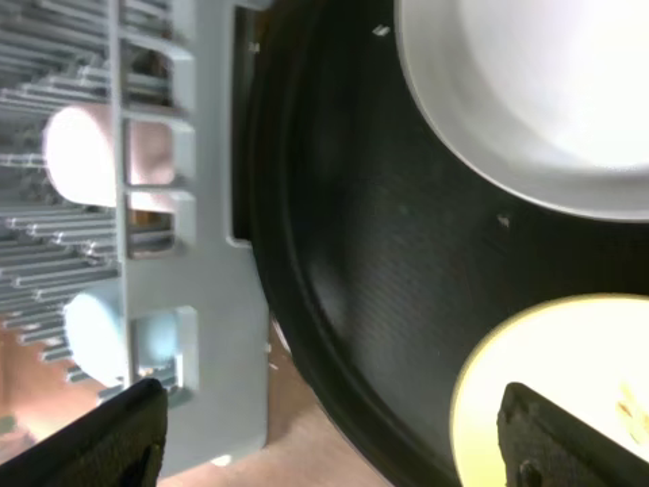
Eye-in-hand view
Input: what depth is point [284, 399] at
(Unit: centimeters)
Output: approximately 32.0 centimeters
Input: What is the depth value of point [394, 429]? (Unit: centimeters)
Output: approximately 25.4 centimeters
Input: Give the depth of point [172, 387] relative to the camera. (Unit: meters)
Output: approximately 0.280 meters
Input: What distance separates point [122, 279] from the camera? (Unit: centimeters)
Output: approximately 24.0 centimeters
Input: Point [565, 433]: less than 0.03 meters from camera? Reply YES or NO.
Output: NO
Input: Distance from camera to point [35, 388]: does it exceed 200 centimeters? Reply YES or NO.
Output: NO
